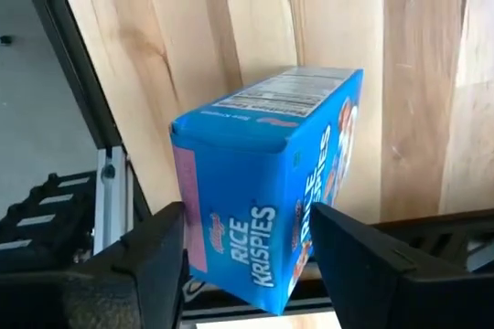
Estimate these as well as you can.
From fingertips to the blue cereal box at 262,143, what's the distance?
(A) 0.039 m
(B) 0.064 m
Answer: (A)
